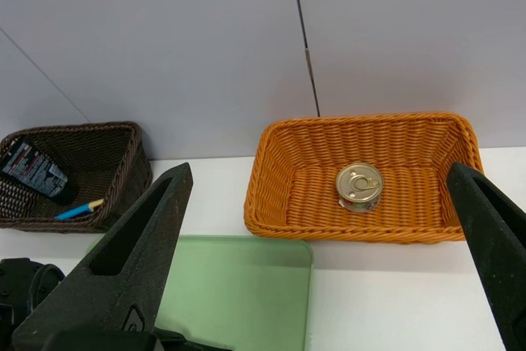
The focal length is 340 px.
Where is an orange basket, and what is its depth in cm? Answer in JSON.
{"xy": [411, 143], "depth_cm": 49.6}
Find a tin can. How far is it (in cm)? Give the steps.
Pixel: (359, 177)
Edges: (359, 163), (359, 212)
Size in the image = 212 - 163 = 49 px
Real size ~ 7.2 cm
Distance = focal length * real size / size in the image = 340 * 7.2 / 49 = 50.0 cm
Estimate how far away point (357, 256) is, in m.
0.464
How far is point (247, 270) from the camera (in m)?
0.484
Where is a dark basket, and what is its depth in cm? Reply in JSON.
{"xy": [95, 150], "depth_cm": 61.9}
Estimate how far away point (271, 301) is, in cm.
44.9
